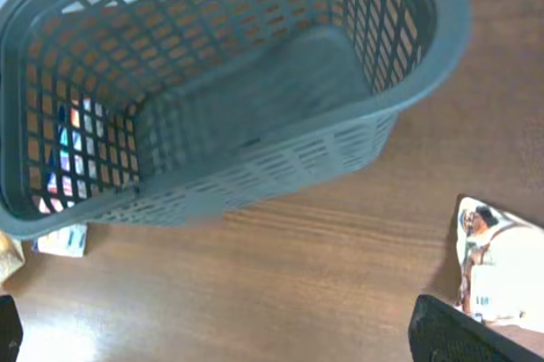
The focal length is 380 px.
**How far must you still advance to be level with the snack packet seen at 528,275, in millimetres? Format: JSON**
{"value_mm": 245}

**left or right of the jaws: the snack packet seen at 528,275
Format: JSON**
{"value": "right"}

